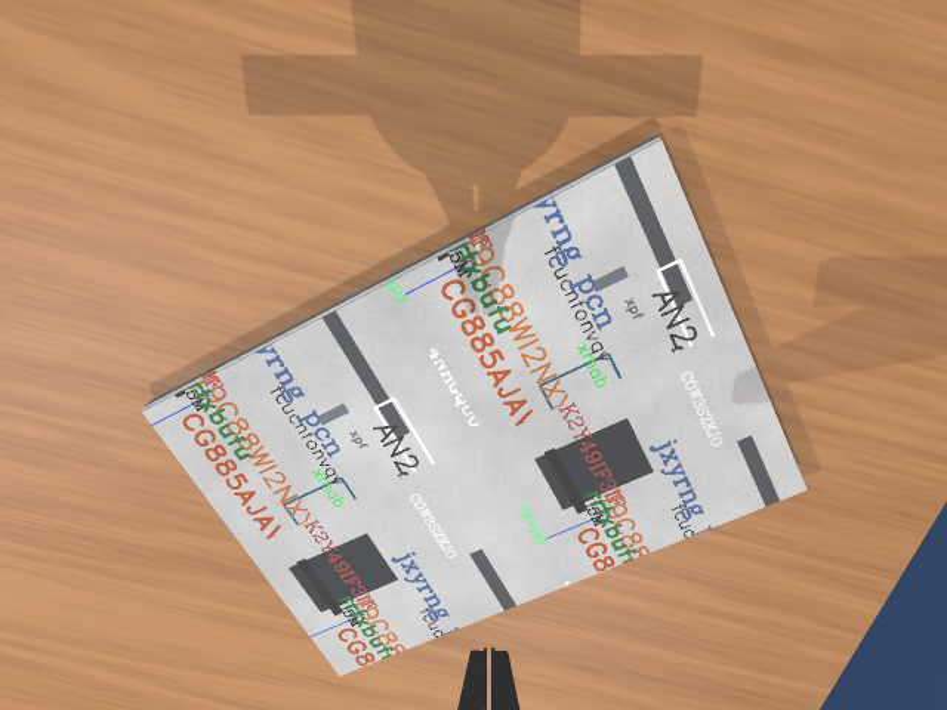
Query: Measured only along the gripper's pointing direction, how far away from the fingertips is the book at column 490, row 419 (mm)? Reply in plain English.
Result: Measured along the approach axis, the fingertips are short of the book at column 490, row 419 by 92 mm.
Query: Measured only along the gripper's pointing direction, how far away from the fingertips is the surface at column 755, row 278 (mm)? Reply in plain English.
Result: Measured along the approach axis, the fingertips are short of the surface at column 755, row 278 by 100 mm.
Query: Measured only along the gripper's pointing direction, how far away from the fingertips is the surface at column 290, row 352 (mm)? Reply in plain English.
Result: Measured along the approach axis, the fingertips are short of the surface at column 290, row 352 by 92 mm.
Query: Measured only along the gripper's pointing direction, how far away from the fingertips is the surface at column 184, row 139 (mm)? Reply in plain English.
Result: Measured along the approach axis, the fingertips are short of the surface at column 184, row 139 by 101 mm.
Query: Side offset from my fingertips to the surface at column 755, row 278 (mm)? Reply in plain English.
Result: The arm's lateral step to align the jaws with the surface at column 755, row 278 is 87 mm right.
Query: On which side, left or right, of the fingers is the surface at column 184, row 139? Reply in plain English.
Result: In this image, the surface at column 184, row 139 sits on the gripper's left.
